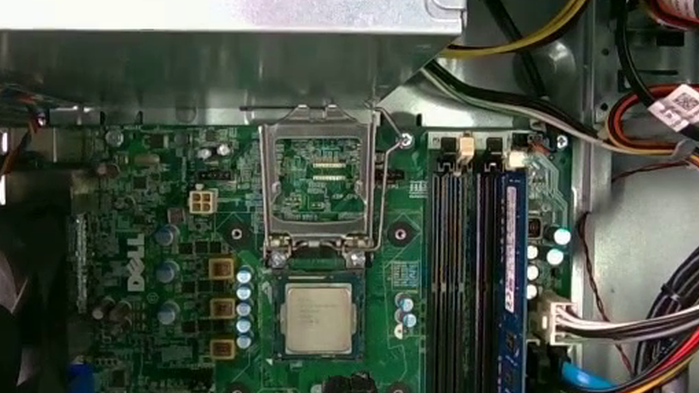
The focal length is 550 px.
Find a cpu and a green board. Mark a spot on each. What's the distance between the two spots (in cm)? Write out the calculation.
Cpu: pixel (319, 318), depth ≈ 24.9 cm
Green board: pixel (154, 246), depth ≈ 25.2 cm
Gap across the image ≈ 8.3 cm
Depth gap = 25.2 - 24.9 = 0.3 cm
Total distance = sqrt(gap across the image^2 + depth gap^2) = sqrt(8.3^2 + 0.3^2) = 8.3 cm
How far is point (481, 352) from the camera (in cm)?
25.1
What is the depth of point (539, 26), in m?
0.263
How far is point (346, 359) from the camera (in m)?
0.252
